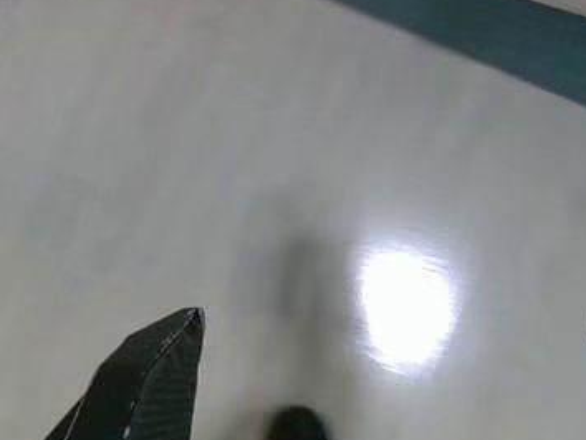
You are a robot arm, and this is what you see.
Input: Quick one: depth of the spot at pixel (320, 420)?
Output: 63.9 cm
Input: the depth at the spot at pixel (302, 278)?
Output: 66.5 cm
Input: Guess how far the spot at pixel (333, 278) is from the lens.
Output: 66.2 cm
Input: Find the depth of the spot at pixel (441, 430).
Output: 63.6 cm
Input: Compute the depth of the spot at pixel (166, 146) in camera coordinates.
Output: 70.2 cm
